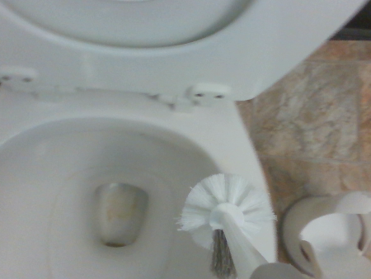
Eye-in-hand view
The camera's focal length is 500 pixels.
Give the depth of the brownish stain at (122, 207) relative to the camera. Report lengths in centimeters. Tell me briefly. From the lens, the brownish stain at (122, 207) is about 78 centimeters away.
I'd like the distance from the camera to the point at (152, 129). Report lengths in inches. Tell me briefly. Looking through the camera, the point at (152, 129) is about 21 inches away.
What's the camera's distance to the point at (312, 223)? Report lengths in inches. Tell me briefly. Looking through the camera, the point at (312, 223) is about 31 inches away.
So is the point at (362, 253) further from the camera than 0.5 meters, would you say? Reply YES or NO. YES
